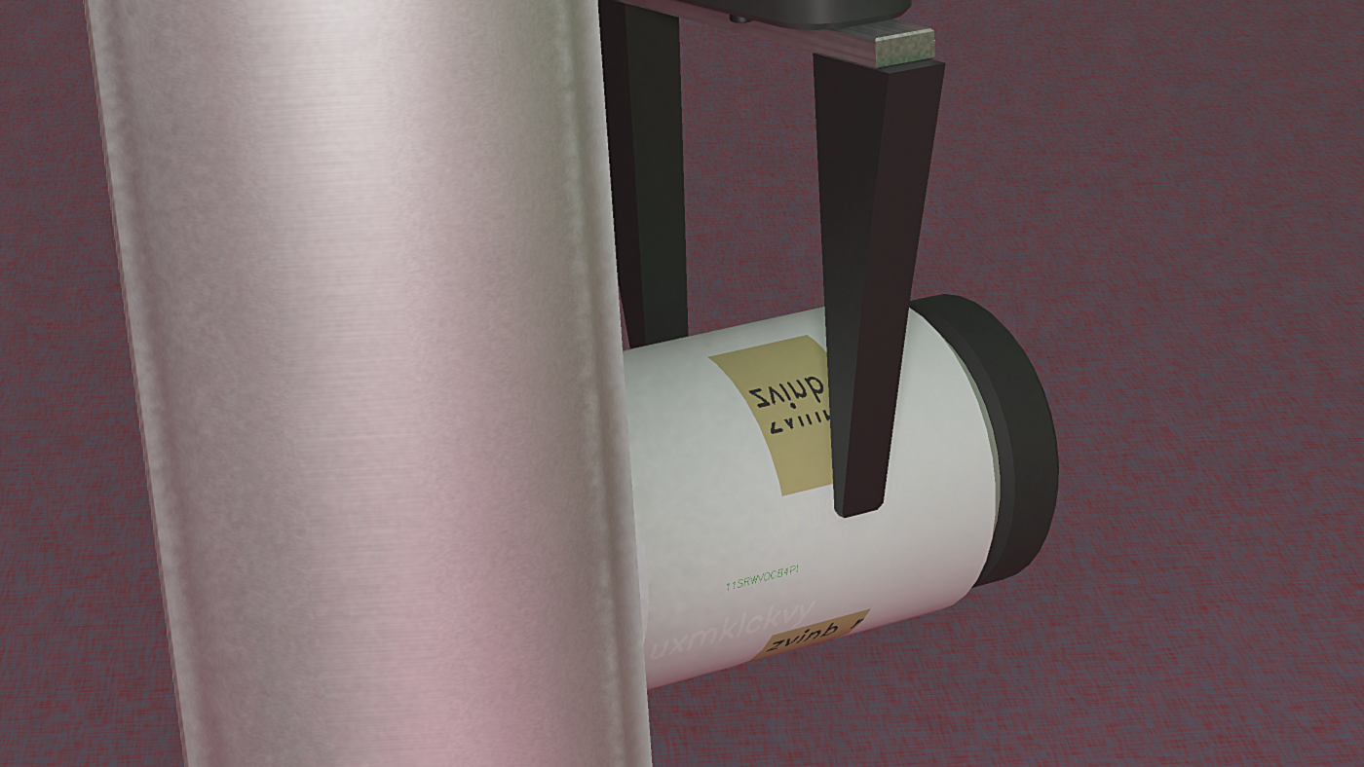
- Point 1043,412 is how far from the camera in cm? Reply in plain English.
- The depth is 80 cm.
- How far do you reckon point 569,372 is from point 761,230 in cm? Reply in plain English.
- It comes to 188 cm.
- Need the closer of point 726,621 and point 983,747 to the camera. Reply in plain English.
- Point 726,621 is in front.
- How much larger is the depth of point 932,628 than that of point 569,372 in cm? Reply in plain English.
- Depth difference is 121 cm.
